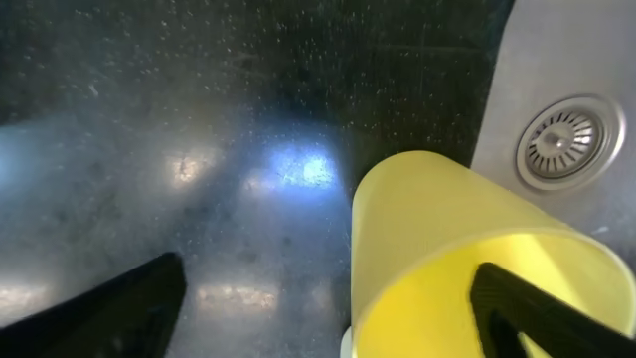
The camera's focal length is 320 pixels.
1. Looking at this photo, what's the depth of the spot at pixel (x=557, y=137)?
15cm.
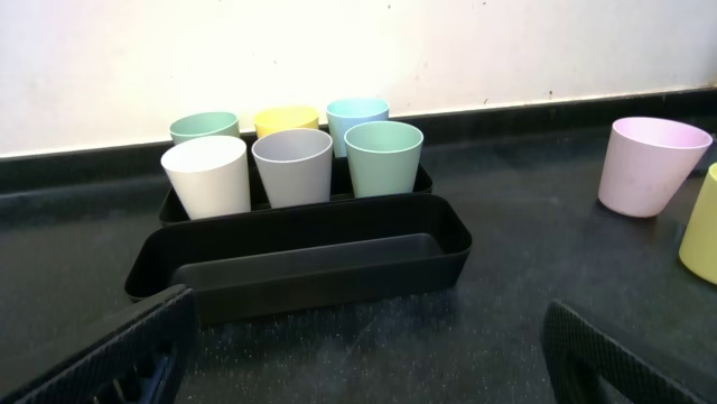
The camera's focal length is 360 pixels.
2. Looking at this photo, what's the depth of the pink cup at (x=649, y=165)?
33cm.
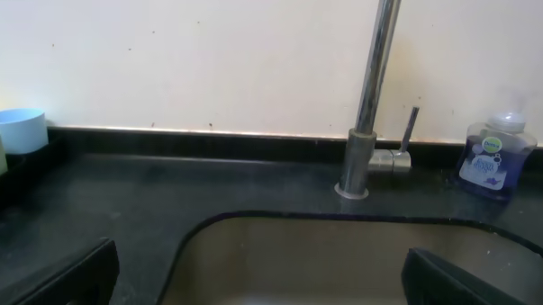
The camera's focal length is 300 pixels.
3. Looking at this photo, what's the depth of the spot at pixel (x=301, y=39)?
44cm.
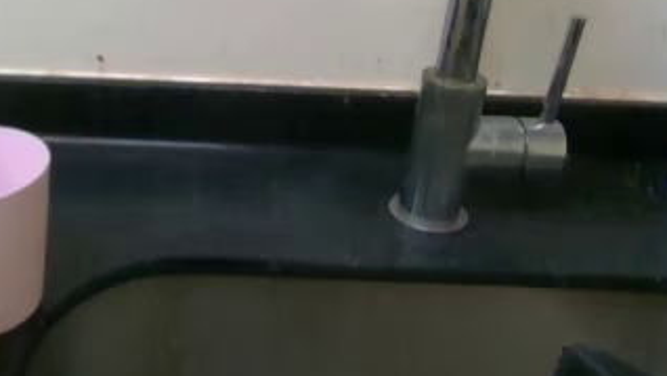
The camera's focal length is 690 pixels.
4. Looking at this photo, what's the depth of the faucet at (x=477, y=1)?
38cm.
